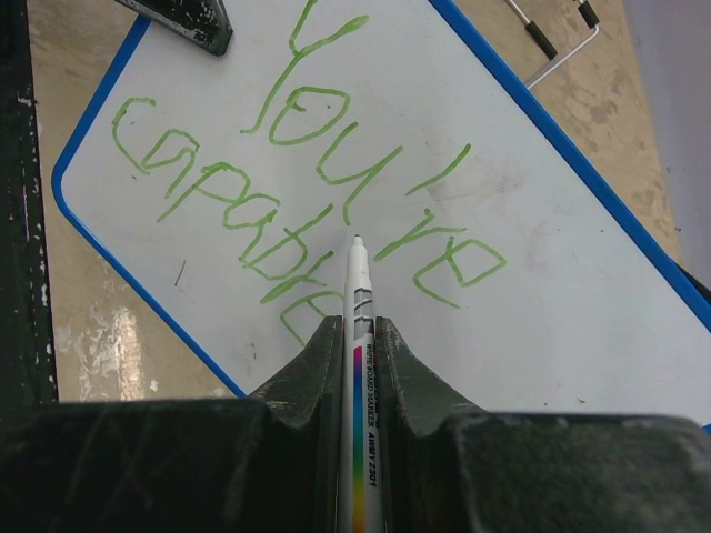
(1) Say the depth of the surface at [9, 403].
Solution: I'd estimate 0.337m.
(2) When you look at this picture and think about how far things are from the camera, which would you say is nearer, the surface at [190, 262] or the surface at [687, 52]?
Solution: The surface at [190, 262] is in front.
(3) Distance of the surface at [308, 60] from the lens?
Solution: It's 0.166m away.
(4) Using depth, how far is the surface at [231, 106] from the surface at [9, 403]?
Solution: 0.322m
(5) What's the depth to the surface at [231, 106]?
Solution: Maybe 0.179m.
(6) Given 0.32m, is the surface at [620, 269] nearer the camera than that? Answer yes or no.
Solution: yes
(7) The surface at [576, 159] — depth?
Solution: About 0.154m from the camera.
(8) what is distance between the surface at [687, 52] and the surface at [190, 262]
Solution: roughly 0.667m
